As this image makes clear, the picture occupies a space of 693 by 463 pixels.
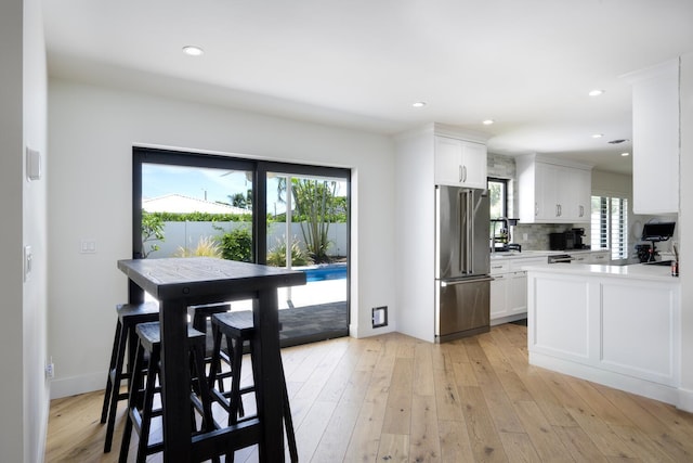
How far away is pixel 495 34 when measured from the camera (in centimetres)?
239

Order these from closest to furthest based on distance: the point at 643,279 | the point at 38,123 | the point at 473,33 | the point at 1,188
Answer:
the point at 1,188 → the point at 38,123 → the point at 473,33 → the point at 643,279

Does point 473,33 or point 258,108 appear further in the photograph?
point 258,108

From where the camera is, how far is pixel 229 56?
269 cm

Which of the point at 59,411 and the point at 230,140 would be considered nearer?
the point at 59,411

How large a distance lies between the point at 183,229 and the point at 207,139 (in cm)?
86

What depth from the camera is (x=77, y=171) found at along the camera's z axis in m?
3.05

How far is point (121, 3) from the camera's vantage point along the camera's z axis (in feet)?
6.75

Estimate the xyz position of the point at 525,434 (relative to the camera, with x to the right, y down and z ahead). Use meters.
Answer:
(1.11, 1.25, 2.41)

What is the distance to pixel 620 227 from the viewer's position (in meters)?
8.27

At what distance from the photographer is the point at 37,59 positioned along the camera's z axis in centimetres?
195

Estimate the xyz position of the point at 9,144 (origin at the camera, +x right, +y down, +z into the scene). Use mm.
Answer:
(-1123, -288, 1301)

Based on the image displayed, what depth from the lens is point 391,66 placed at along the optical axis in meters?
2.88

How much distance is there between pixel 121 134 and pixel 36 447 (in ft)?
7.60

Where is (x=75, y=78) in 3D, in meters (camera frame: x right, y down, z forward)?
(-2.07, -1.17, 2.98)

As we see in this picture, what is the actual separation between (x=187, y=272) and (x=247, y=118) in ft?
8.18

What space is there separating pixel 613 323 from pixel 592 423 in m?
0.91

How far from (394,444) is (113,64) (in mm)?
3144

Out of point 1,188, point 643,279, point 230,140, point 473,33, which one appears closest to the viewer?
point 1,188

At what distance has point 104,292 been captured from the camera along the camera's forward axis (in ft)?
10.3

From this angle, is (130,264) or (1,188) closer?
(1,188)

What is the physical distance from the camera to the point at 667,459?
2131mm

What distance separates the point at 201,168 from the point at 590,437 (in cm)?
368
